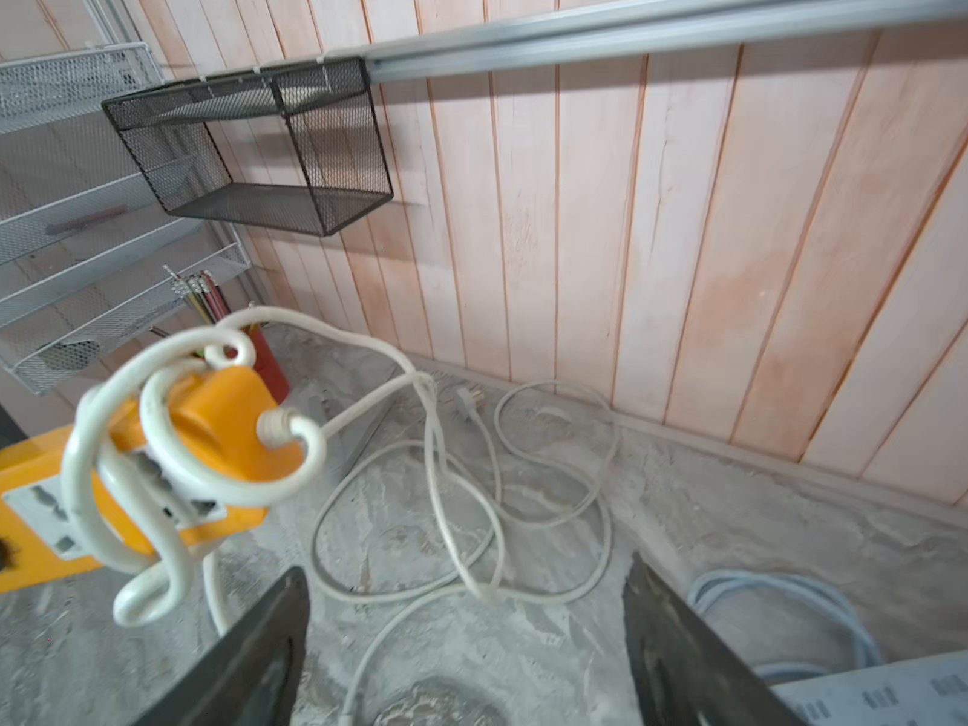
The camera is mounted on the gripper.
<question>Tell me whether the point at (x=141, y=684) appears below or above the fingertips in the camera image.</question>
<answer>Below</answer>
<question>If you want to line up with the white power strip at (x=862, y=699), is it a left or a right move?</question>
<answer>Right</answer>
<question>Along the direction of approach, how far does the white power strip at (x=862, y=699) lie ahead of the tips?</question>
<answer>8.0 cm</answer>
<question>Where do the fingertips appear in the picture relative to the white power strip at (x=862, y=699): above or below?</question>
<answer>Above</answer>
